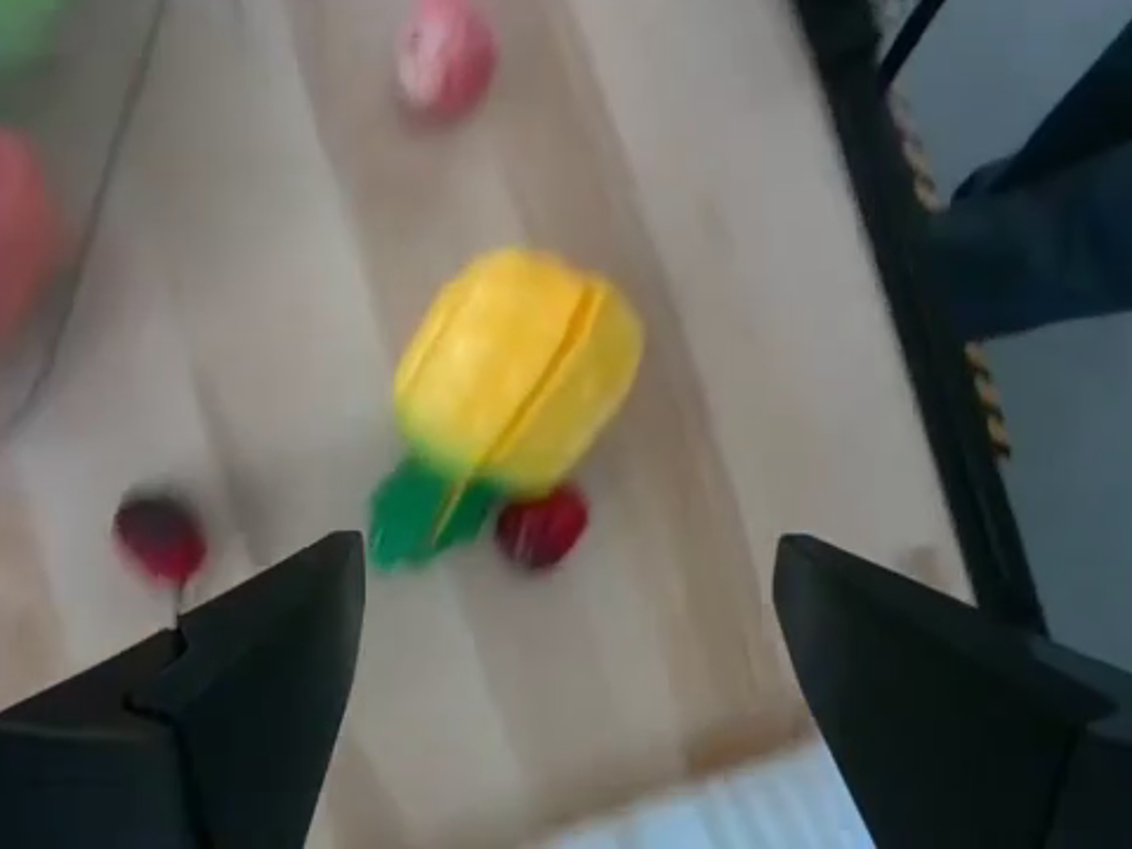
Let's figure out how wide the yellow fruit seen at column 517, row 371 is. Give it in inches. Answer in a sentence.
The breadth of the yellow fruit seen at column 517, row 371 is about 1.7 in.
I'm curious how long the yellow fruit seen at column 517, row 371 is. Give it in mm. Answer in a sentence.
The object referred to as the yellow fruit seen at column 517, row 371 is roughly 74 mm long.
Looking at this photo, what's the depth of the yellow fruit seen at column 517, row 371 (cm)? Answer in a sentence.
The yellow fruit seen at column 517, row 371 is at a depth of 15.6 cm.
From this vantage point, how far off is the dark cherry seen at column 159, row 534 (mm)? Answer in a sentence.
The camera is separated from the dark cherry seen at column 159, row 534 by 166 mm.
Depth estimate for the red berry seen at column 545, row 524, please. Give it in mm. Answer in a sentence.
The red berry seen at column 545, row 524 sits 181 mm from the camera.
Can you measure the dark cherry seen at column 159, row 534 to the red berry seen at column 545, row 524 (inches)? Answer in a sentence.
The segment joining the dark cherry seen at column 159, row 534 and the red berry seen at column 545, row 524 has a length of 3.4 in.
